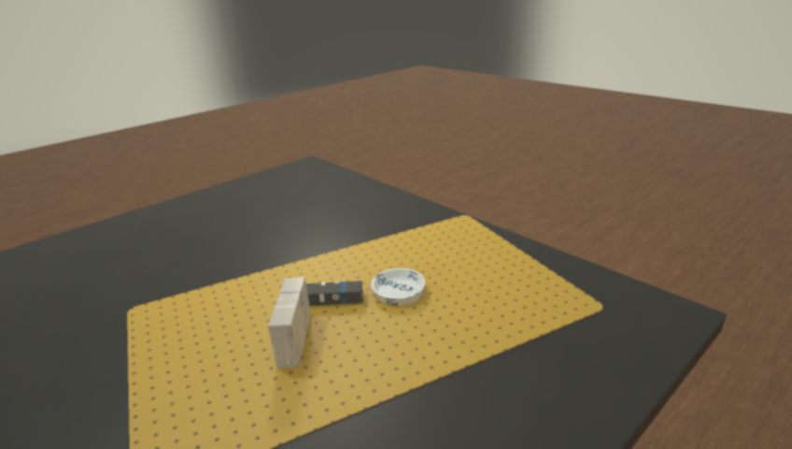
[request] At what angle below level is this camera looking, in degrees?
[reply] ~27 degrees
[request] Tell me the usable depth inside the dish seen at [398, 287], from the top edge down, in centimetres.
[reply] ~1.0 cm
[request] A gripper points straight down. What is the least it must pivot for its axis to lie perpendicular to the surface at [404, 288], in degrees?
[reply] ~0 degrees
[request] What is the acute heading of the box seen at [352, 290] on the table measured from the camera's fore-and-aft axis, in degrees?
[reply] ~90 degrees
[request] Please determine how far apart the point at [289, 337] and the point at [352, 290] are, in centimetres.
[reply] ~12.7 cm
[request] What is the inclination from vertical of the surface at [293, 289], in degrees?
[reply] ~90 degrees
